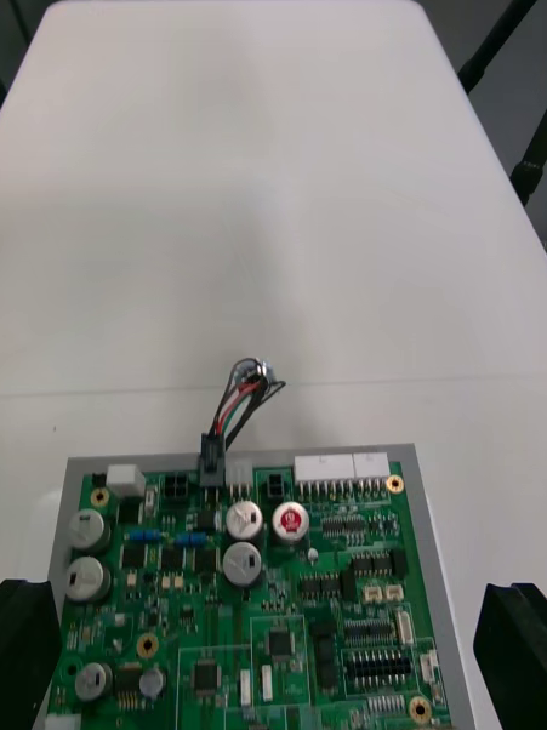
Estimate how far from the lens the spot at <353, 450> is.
26.9 centimetres
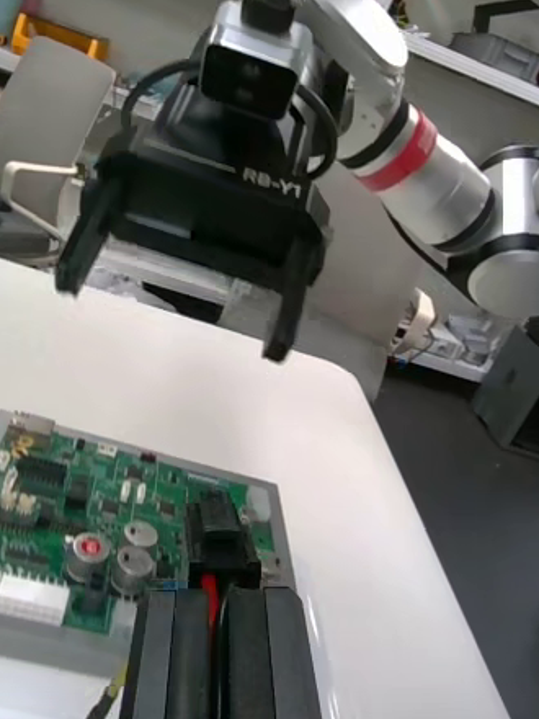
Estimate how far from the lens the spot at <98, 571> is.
30.8 centimetres
